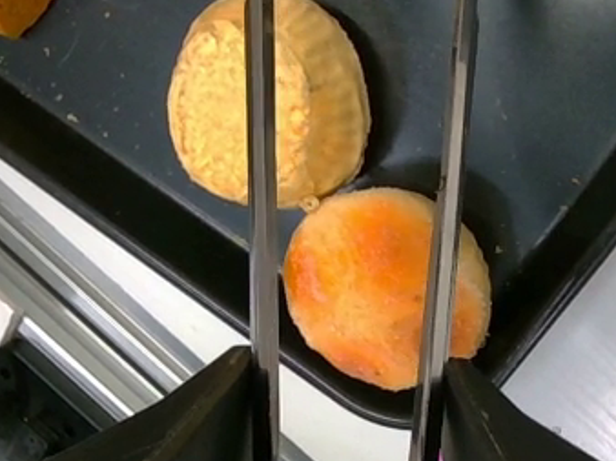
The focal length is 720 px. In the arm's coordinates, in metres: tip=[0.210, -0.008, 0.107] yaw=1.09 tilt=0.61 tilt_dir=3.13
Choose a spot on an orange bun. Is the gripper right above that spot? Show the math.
Orange bun: pixel (358, 257)
Spot straight below the gripper: (426, 270)
Offset right in the image ≈ -0.020 m
Offset up in the image ≈ 0.002 m
Image right, in the arm's axes = (cos(yaw), sin(yaw)) = (cos(1.09), sin(1.09)) = (0.462, 0.887)
Image up, in the arm's axes = (-sin(yaw), cos(yaw)) = (-0.887, 0.462)
Move = offset right × image right + offset up × image up = -0.020 × (0.462, 0.887) + 0.002 × (-0.887, 0.462) = (-0.011, -0.017) m
Target = tip + move = (0.210, -0.008) + (-0.011, -0.017) = (0.199, -0.025) m
Distance to move = √((-0.011)² + (-0.017)²) = 0.02025 m
Lined up (within 0.02 m)? 0.02025 ≥ 0.02, so no
